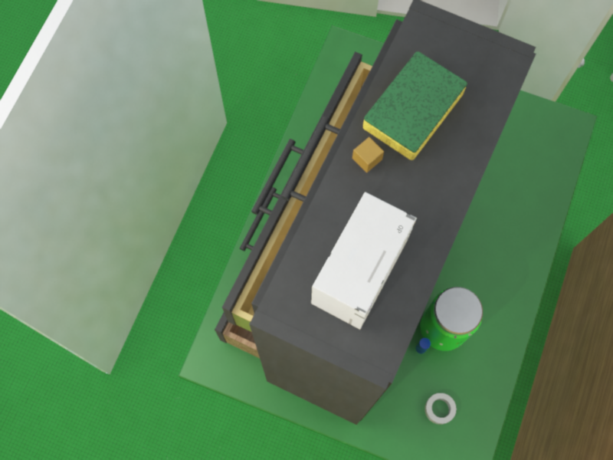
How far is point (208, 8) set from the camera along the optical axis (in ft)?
7.801

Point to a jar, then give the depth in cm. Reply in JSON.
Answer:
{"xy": [451, 318], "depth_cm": 124.7}

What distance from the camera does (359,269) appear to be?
0.831 meters

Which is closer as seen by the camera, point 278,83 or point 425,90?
point 425,90

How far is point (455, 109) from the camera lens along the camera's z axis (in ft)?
3.211

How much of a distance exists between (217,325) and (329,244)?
1.336 ft

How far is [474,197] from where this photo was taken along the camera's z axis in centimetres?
146.3

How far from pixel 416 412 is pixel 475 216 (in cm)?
37.1

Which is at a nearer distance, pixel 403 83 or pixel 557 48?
pixel 403 83

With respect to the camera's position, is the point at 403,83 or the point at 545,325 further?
the point at 545,325

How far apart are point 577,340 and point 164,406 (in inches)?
39.94

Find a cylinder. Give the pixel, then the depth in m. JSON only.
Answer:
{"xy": [423, 346], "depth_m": 1.326}

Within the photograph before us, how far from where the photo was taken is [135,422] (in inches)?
78.62

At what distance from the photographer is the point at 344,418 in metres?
1.333

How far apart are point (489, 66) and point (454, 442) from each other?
0.650 meters

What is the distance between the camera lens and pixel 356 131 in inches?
38.12

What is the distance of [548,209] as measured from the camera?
57.33 inches

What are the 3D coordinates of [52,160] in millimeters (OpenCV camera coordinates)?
(-412, -113, 1286)

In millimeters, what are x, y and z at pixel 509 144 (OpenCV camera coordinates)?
(384, -161, 1497)
